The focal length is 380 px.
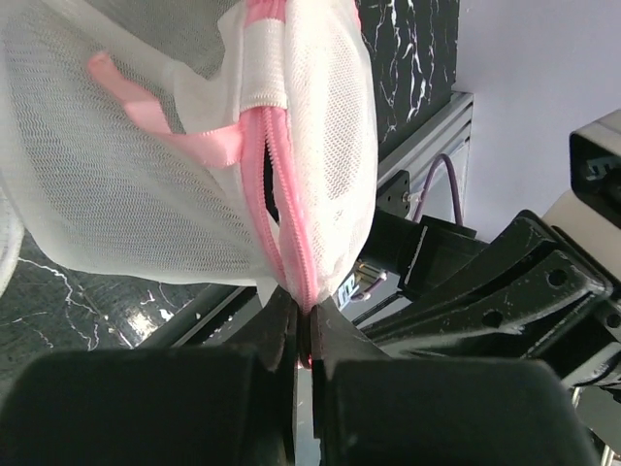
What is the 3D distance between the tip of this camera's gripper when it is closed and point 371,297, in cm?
39.8

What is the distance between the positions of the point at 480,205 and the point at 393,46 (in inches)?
16.50

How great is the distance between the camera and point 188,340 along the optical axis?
312 mm

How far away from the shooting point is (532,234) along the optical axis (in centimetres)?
18.0

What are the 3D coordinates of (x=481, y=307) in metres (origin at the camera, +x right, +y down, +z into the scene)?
(0.080, 0.033, 0.178)

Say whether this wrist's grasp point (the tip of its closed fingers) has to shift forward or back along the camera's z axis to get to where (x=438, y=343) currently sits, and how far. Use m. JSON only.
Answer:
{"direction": "forward", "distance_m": 0.032}

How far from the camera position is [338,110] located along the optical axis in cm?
12.6

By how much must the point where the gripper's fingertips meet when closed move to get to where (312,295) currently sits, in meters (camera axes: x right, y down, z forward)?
(0.002, -0.002, -0.037)

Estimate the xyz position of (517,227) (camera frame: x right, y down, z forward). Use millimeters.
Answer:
(103, -4, 188)

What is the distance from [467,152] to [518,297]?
1.738 feet

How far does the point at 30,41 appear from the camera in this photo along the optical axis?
14.1 centimetres

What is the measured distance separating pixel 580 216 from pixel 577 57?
41.2 cm

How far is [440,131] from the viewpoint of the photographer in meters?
0.536

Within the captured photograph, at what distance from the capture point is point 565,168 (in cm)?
56.5

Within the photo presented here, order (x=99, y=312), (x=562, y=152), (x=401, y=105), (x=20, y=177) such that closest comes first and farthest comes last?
(x=20, y=177)
(x=99, y=312)
(x=401, y=105)
(x=562, y=152)

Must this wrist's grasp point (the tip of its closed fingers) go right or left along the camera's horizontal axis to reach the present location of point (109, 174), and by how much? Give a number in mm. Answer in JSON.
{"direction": "left", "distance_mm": 79}

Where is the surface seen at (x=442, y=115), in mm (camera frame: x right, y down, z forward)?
(185, -171, 531)

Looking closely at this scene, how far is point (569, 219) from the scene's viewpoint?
0.187 metres

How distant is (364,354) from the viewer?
80mm

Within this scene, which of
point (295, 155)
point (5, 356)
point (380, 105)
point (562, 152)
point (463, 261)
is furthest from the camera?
point (562, 152)

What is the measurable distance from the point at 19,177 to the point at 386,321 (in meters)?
0.174

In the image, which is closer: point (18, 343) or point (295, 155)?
point (295, 155)

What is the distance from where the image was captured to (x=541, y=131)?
552 mm

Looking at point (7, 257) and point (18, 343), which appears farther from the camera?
point (18, 343)

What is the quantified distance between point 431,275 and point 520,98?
1.162 ft

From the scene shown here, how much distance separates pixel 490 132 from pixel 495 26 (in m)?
0.159

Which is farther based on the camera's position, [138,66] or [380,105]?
[380,105]
